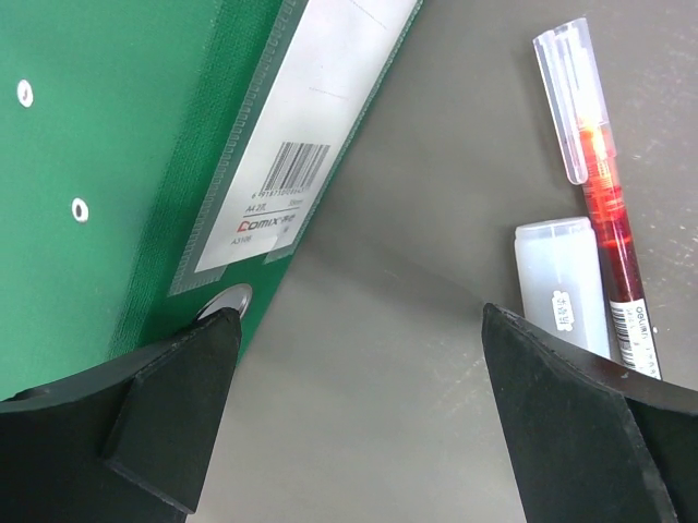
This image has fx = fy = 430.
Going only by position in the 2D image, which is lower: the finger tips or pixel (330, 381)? Pixel (330, 381).
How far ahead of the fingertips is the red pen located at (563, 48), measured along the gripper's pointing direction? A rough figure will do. About 4 centimeters.
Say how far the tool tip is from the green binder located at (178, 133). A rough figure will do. About 9 centimeters.
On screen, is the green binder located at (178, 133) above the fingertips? Yes.
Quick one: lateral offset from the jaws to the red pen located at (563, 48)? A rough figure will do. Right by 6 centimeters.
